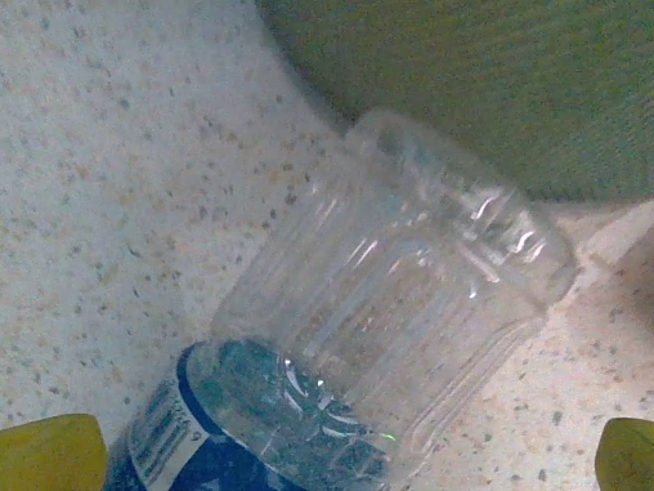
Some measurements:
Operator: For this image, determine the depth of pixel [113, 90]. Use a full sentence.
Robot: The z-distance from the camera to pixel [113, 90] is 18.1 cm.
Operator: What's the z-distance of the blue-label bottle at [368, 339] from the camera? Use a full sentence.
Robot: The distance between the camera and the blue-label bottle at [368, 339] comes out to 16.2 cm.
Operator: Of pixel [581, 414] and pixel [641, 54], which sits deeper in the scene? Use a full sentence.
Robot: As for pixel [581, 414] and pixel [641, 54], the farther away is pixel [581, 414].
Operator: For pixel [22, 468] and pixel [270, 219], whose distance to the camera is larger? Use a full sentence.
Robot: Measured from the camera, the farther of pixel [22, 468] and pixel [270, 219] is pixel [270, 219].
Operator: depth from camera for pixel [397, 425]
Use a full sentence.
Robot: Pixel [397, 425] lies at roughly 15.7 cm from the camera.
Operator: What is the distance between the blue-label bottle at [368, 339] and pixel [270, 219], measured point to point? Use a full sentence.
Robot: The Euclidean distance from the blue-label bottle at [368, 339] to pixel [270, 219] measures 5.2 cm.
